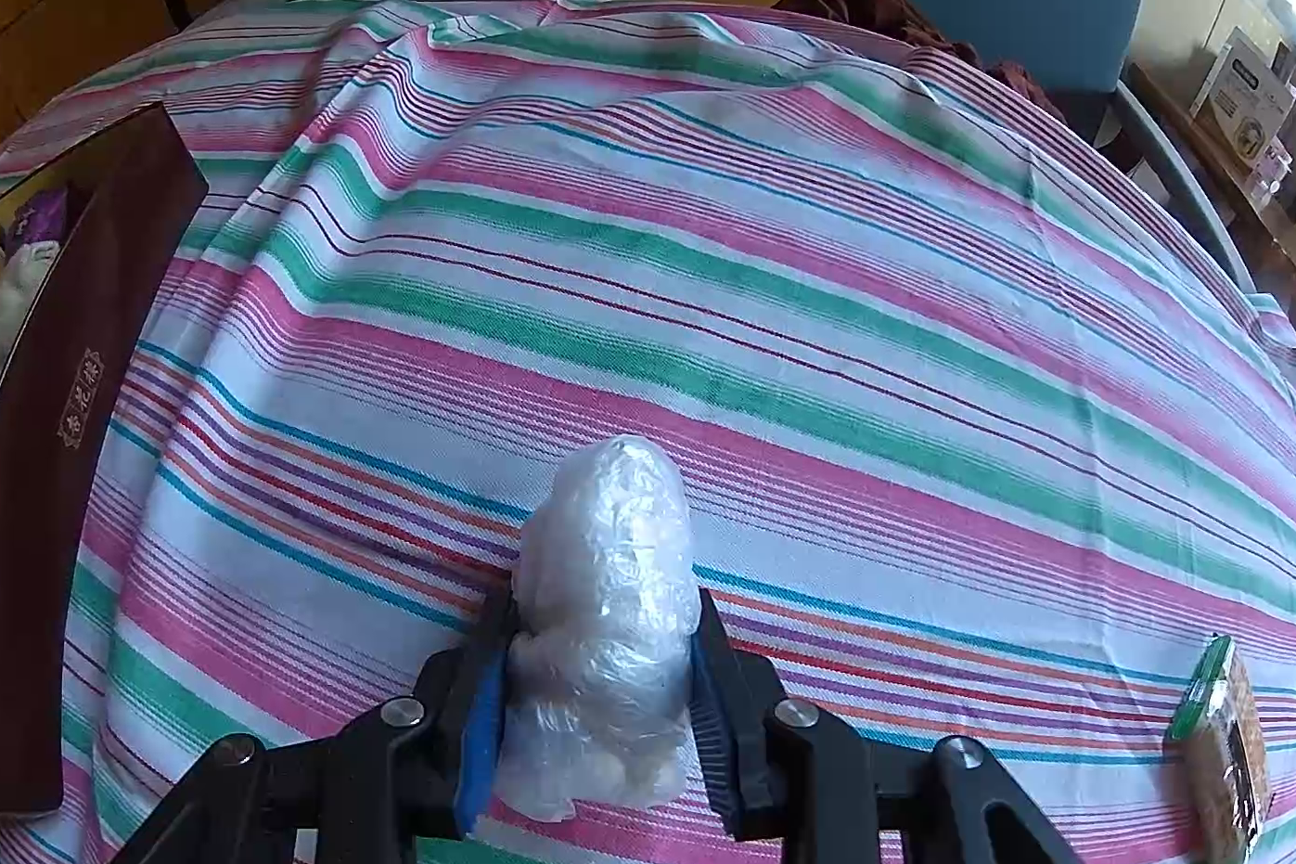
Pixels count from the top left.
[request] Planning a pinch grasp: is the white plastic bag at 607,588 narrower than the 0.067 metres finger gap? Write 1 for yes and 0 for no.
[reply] 1
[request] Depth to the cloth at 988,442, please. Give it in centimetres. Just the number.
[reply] 15.3
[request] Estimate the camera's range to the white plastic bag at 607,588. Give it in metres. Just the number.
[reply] 0.096
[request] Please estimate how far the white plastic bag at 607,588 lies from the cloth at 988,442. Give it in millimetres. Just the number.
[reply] 140
